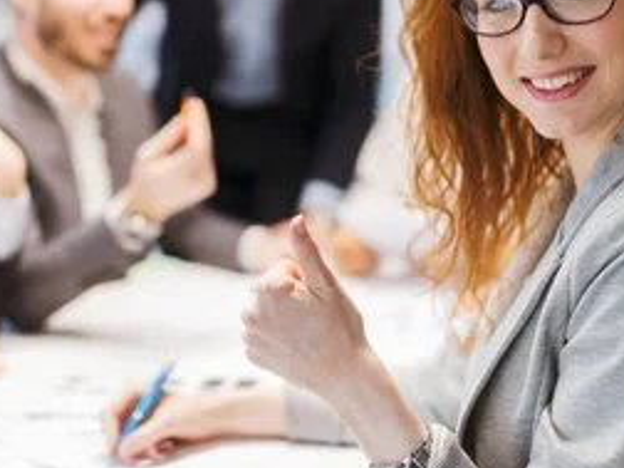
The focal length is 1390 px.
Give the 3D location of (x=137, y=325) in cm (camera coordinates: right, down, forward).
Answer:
(-31, 16, 242)

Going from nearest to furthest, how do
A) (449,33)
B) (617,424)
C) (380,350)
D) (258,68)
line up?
(617,424), (449,33), (380,350), (258,68)

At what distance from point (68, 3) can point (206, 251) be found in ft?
1.90

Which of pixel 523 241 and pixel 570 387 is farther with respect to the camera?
pixel 523 241

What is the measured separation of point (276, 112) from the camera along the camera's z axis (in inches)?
117

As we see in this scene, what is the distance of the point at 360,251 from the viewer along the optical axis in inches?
111

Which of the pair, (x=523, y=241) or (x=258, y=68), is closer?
(x=523, y=241)

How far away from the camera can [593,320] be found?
4.04ft

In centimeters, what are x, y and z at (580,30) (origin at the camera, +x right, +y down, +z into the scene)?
(26, -20, 134)

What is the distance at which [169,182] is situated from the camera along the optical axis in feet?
7.91

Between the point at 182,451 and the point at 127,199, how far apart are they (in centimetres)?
75

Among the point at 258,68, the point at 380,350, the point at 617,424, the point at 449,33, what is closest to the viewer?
the point at 617,424

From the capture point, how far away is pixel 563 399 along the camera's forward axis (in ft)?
4.06

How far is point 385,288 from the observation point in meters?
2.68

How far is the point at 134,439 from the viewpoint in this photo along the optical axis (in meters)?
1.68

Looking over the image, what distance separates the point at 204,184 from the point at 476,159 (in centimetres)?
96

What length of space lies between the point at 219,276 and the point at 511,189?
122 cm

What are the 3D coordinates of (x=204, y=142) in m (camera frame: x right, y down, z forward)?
(-0.19, -0.16, 2.43)

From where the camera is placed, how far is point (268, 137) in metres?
2.98

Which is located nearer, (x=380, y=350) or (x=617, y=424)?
(x=617, y=424)

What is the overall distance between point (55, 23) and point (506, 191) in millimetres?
1149

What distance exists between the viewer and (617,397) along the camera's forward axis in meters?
1.19

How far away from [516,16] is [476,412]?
390mm
